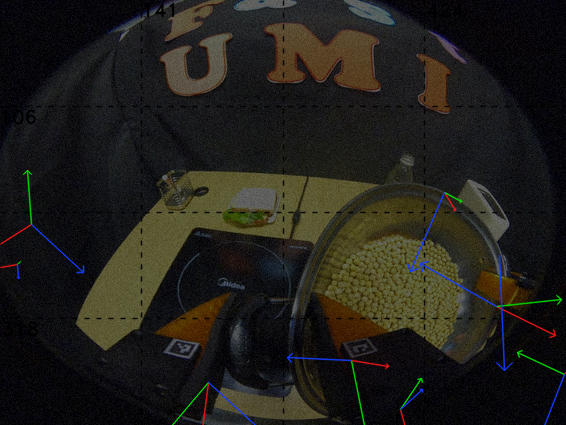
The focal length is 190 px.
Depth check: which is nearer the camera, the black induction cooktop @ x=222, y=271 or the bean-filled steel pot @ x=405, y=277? The bean-filled steel pot.
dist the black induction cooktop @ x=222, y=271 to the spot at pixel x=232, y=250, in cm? Approx. 5.2 cm.
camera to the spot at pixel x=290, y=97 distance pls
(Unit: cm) Approx. 48.5 cm.
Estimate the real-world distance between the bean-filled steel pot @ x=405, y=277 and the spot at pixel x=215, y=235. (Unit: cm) Approx. 33.5 cm.
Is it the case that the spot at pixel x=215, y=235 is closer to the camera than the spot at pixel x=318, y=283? No.
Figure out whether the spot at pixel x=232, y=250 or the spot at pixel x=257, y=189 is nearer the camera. The spot at pixel x=232, y=250.
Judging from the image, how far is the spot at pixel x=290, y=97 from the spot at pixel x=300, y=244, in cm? Approx. 49.2 cm.
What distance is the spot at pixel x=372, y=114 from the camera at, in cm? Approx. 46.1 cm.
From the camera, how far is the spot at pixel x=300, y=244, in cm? Approx. 34.4 cm.
